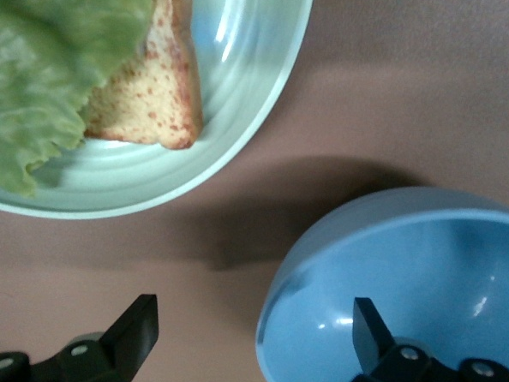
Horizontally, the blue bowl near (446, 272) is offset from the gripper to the right.
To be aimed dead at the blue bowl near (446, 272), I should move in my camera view up.
